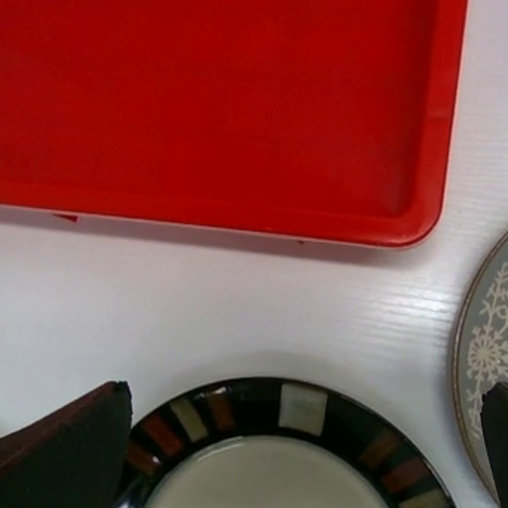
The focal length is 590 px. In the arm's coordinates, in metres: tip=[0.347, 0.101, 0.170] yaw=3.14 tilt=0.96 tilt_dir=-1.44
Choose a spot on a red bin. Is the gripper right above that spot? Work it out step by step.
Red bin: pixel (128, 79)
Where the gripper would land: (372, 377)
Error right in the image ~ -0.149 m
Error up in the image ~ 0.186 m
Image right, in the arm's axes = (cos(yaw), sin(yaw)) = (cos(3.14), sin(3.14)) = (-1.000, 0.002)
Image up, in the arm's axes = (-sin(yaw), cos(yaw)) = (-0.002, -1.000)
Move = error right * image right + error up * image up = -0.149 * (-1.000, 0.002) + 0.186 * (-0.002, -1.000) = (0.149, -0.186) m
Goal = tip + move = (0.347, 0.101) + (0.149, -0.186) = (0.496, -0.085) m
Distance to move = sqrt(0.149**2 + (-0.186)**2) = 0.238 m
Lined up (within 0.02 m)? 0.238 >= 0.02, so no
